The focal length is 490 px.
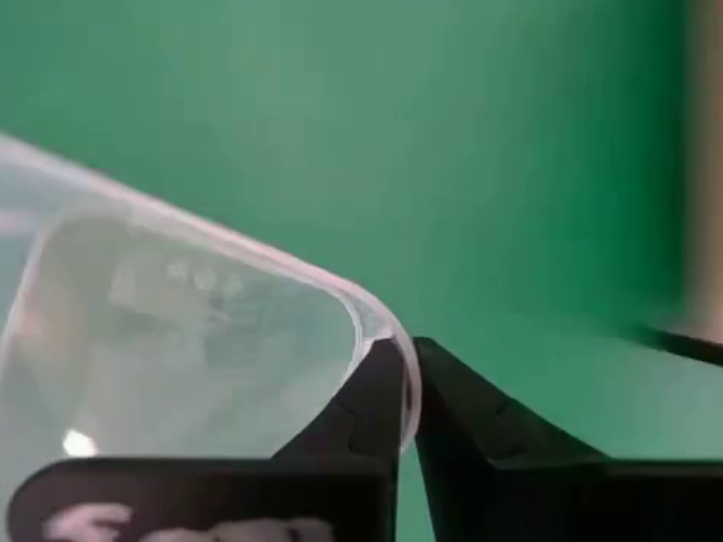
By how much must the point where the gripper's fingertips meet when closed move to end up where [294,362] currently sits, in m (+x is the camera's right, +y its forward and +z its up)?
(-0.036, 0.091, -0.018)

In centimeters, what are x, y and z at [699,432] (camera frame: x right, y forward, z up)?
(19.7, 28.4, -9.4)

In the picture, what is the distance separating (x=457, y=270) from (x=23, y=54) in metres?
0.185

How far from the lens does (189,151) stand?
183mm

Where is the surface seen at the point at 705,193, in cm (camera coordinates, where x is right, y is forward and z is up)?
(18.5, 26.4, 4.2)

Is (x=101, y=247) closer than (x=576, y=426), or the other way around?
(x=101, y=247)

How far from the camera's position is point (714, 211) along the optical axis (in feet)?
0.861

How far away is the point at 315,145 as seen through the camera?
0.650 feet

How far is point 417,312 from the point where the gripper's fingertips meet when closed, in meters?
0.112

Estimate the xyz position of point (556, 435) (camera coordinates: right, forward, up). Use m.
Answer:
(0.026, 0.064, -0.022)

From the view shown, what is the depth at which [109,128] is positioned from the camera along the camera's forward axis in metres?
0.174

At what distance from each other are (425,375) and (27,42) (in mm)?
175

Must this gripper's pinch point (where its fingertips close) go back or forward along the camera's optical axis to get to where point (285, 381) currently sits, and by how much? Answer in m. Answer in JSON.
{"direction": "forward", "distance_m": 0.090}

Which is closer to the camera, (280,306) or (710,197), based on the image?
(280,306)

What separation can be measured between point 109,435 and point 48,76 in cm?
13.1

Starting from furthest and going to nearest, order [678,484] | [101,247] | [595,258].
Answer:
[595,258], [101,247], [678,484]

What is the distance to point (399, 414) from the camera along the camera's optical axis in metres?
0.071

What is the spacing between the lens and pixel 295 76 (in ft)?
0.633

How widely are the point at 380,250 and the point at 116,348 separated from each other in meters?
0.110

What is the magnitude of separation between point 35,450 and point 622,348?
272mm

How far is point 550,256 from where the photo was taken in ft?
0.786

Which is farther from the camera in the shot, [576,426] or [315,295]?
[576,426]

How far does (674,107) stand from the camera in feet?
0.836

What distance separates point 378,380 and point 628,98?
0.234 meters

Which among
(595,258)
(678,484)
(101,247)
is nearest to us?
(678,484)

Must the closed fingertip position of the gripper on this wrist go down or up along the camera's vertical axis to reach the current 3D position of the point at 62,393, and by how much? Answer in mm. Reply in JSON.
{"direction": "down", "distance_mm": 26}

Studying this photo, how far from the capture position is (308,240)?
20.1cm
